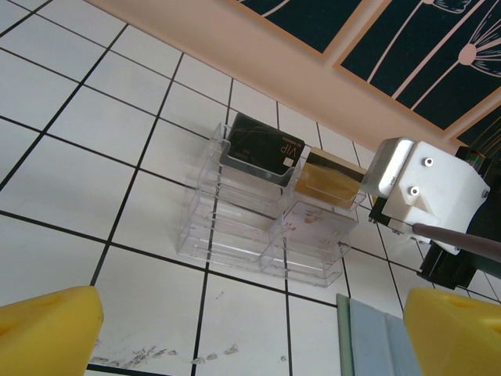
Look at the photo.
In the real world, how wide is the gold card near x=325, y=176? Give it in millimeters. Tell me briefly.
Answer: Around 53 mm, I'd say.
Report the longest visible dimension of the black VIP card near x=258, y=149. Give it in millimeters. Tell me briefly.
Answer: Looks like 80 mm.
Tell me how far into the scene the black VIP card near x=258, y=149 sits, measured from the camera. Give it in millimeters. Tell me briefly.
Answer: It's 319 mm away.
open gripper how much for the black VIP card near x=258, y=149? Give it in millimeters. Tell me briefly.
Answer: Looks like 52 mm.
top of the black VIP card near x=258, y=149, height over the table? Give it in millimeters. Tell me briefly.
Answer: Its top is 112 mm up.
